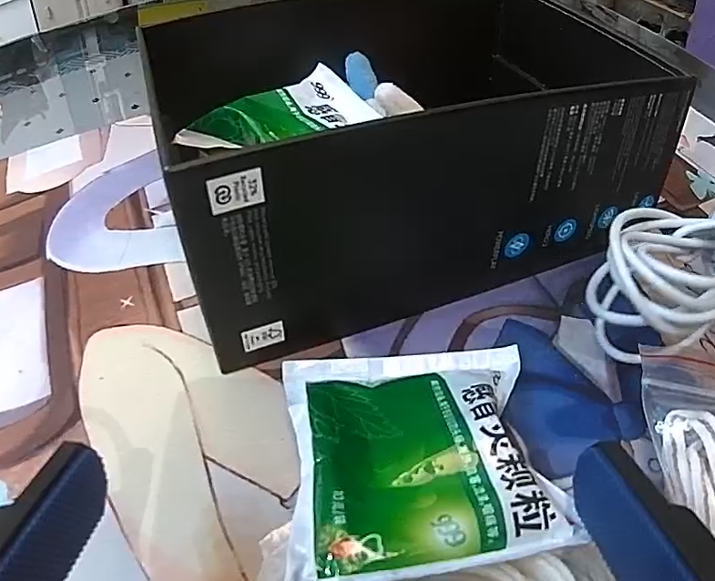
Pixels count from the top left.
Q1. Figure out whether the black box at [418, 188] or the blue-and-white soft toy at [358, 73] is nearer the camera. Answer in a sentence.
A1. Looking at the blue-and-white soft toy at [358, 73] and the black box at [418, 188], the camera sits closer to the black box.

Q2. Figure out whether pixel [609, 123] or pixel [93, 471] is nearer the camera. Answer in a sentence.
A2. Looking at pixel [93, 471] and pixel [609, 123], the camera sits closer to pixel [93, 471].

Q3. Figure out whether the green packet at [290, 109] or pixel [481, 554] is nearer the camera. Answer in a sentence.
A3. Looking at pixel [481, 554] and the green packet at [290, 109], the camera sits closer to pixel [481, 554].

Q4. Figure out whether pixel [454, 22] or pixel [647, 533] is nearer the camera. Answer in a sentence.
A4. Looking at pixel [647, 533] and pixel [454, 22], the camera sits closer to pixel [647, 533].

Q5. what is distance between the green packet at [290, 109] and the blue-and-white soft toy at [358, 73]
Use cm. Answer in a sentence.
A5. The green packet at [290, 109] and the blue-and-white soft toy at [358, 73] are 5.5 cm apart.

